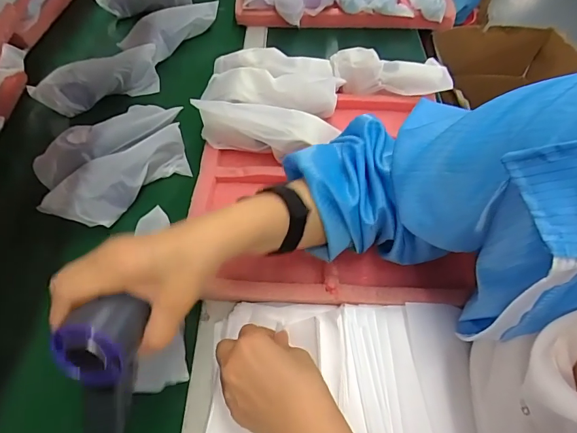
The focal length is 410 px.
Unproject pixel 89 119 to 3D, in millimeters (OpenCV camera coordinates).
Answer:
(-332, -163, 683)

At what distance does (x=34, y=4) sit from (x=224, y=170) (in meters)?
0.567

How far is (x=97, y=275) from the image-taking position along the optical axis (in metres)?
0.284

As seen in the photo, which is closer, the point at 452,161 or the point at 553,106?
the point at 553,106

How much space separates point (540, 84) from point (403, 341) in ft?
0.823

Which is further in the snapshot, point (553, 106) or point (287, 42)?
point (287, 42)

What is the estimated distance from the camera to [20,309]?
646 millimetres

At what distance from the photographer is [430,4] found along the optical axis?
751 mm

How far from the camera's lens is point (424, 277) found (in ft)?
1.459

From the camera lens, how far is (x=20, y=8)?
73.9 centimetres

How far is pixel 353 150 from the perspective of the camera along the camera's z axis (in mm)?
405

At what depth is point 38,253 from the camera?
676 mm

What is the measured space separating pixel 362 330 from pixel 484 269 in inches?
5.25

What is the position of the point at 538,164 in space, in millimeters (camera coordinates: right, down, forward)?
(147, -31, 241)

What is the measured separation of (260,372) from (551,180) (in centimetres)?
23.3

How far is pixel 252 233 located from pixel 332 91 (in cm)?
30.6

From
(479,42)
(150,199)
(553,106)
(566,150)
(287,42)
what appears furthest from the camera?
(479,42)

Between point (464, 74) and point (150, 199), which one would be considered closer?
point (150, 199)

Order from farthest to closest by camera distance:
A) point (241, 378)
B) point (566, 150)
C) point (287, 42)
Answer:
1. point (287, 42)
2. point (241, 378)
3. point (566, 150)

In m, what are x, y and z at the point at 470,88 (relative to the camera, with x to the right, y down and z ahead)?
(0.666, -0.469, 1.498)

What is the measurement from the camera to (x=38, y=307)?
66.1cm

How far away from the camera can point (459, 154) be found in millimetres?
324

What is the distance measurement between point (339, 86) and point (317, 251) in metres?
0.317
